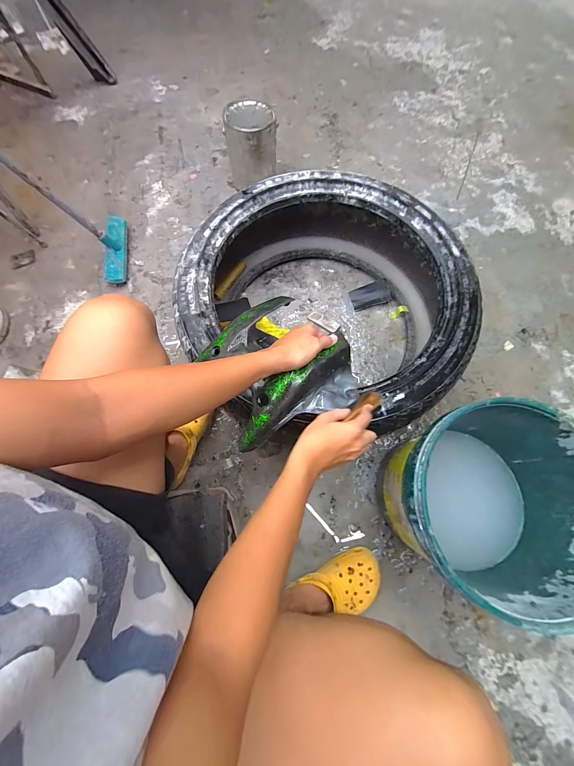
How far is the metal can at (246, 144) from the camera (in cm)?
98.7
